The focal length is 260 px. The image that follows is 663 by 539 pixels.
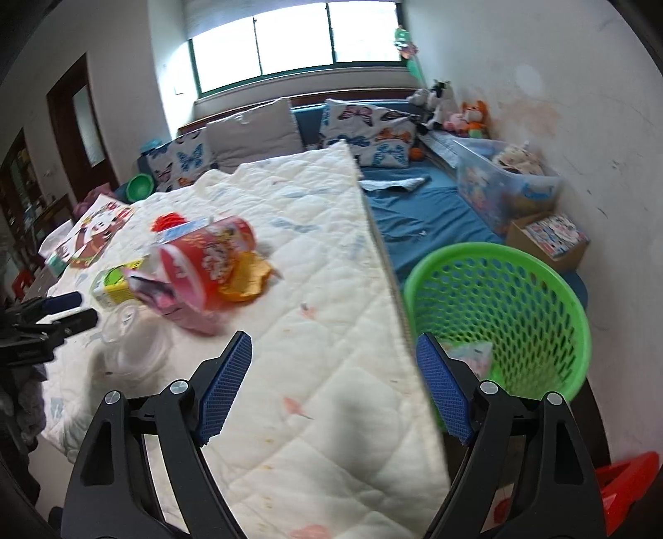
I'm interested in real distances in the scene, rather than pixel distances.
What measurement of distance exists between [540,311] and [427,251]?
0.473 m

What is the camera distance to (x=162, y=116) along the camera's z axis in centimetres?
138.4

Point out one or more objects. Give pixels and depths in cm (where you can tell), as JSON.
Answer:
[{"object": "red cup", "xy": [207, 261], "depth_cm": 23.2}, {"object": "green basket", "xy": [522, 286], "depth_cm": 32.5}, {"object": "clear storage bin", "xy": [506, 183]}, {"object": "cardboard box", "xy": [547, 241], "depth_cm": 60.1}]

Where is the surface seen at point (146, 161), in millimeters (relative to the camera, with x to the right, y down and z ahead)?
(-1423, -803, 1431)

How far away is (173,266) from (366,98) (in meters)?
1.942

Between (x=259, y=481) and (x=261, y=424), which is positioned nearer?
(x=259, y=481)

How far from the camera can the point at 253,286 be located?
0.263 metres

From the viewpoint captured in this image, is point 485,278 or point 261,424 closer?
point 261,424

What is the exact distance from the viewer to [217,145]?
1.417 meters

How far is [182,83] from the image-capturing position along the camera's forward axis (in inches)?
60.60

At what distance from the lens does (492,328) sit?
15.82 inches

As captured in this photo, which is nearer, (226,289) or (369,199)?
(226,289)

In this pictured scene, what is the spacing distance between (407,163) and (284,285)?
1.284 meters

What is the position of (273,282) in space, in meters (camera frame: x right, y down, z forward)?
(-0.067, 0.017, 0.280)

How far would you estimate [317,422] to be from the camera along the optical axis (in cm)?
16.4

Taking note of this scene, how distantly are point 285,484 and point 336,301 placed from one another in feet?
0.572

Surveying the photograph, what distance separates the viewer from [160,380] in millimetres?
191

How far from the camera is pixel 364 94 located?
1600 mm
